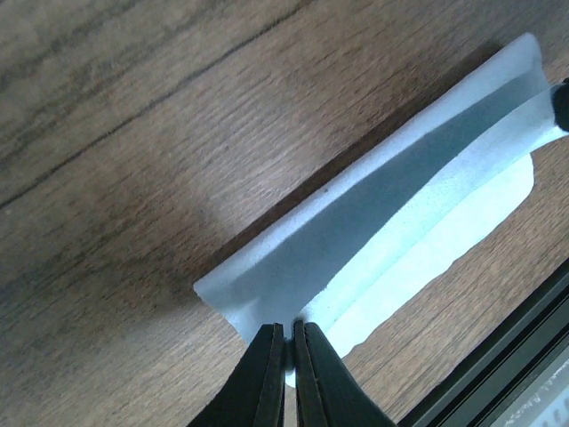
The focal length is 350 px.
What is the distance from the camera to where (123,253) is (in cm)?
9.5

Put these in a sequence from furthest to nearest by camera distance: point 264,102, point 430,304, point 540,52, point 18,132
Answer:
point 430,304
point 540,52
point 264,102
point 18,132

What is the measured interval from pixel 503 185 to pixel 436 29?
0.07 metres

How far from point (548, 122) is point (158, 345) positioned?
0.15m

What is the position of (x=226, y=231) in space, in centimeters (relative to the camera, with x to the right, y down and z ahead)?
(-1.9, 0.5, 10.5)

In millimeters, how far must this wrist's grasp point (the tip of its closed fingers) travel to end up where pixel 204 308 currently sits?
31

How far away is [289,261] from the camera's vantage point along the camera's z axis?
0.369 feet

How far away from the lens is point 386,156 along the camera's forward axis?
0.12 meters

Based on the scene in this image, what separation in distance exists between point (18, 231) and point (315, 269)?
0.268 ft

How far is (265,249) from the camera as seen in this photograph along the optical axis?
0.11m

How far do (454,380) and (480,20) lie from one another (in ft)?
0.54

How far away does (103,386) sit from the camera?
0.339 feet

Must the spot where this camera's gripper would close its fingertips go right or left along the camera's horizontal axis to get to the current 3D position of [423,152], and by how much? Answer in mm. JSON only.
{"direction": "right", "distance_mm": 46}

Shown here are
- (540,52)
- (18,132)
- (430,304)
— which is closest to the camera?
(18,132)

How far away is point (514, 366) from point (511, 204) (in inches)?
4.09

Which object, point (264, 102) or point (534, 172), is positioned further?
point (534, 172)

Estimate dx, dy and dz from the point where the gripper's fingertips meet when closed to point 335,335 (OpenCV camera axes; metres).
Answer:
(0.017, 0.011, 0.037)

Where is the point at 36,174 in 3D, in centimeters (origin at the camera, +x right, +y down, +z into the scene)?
(-5.9, -1.0, 8.1)

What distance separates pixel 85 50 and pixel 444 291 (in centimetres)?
15.6

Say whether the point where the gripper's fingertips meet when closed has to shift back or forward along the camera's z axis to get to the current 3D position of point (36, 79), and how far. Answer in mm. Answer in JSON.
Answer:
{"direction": "back", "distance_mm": 19}

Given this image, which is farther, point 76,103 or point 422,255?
point 422,255

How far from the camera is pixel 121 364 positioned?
10.4cm

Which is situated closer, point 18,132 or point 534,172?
point 18,132

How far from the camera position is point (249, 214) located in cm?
10.6

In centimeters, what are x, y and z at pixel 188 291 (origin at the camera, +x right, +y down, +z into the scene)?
(-3.0, 2.3, 10.5)

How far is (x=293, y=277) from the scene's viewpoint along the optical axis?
0.374 feet

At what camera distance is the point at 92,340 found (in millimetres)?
98
